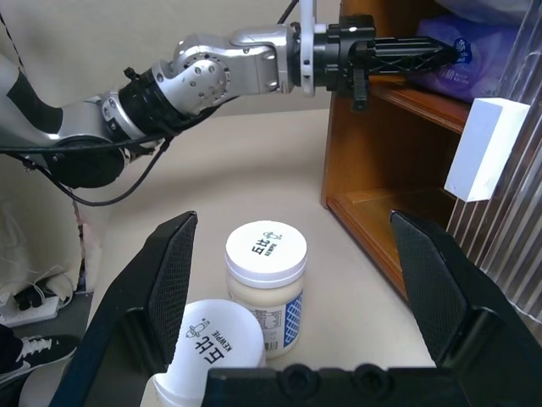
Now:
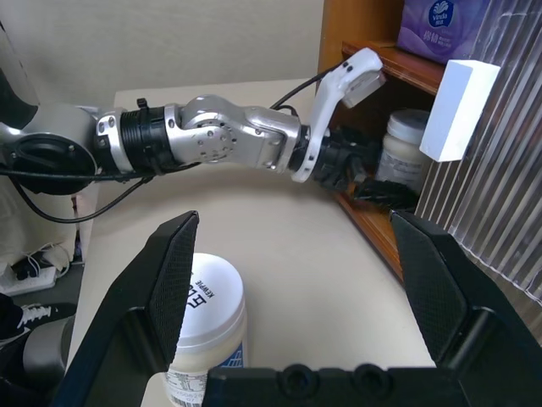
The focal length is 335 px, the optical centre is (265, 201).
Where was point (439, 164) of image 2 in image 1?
[465, 203]
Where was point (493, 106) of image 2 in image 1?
[523, 146]
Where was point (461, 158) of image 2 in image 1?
[489, 198]
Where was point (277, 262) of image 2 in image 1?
hidden
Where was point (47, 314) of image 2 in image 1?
[48, 346]
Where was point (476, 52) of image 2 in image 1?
[502, 90]
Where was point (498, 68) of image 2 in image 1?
[528, 106]
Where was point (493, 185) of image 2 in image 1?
[527, 227]
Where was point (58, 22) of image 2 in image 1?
[74, 57]
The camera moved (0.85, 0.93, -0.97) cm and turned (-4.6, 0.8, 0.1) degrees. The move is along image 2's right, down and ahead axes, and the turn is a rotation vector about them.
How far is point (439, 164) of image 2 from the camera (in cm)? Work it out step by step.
Same point in image 1: (465, 203)
Lens distortion: small
With the camera's turn undone = (465, 203) rotated by (4.6, -0.8, -0.1) degrees = (459, 176)
Shift in x = 459 - 439 = 20 px
Pixels from centre = 459 - 265 = 194 px
Depth = (focal length * move right - pixels from centre * move ahead) / shift = (335 * 0.85 - 194 * (-0.97)) / 20 = (284.75 - (-188.18)) / 20 = 472.93 / 20 = 23.6 cm
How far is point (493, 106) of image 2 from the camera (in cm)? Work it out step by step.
Same point in image 1: (523, 146)
Lens distortion: small
With the camera's turn undone = (523, 146) rotated by (4.6, -0.8, -0.1) degrees = (520, 118)
Shift in x = 520 - 493 = 27 px
Pixels from centre = 520 - 265 = 255 px
Depth = (focal length * move right - pixels from centre * move ahead) / shift = (335 * 0.85 - 255 * (-0.97)) / 27 = (284.75 - (-247.35)) / 27 = 532.1 / 27 = 19.7 cm
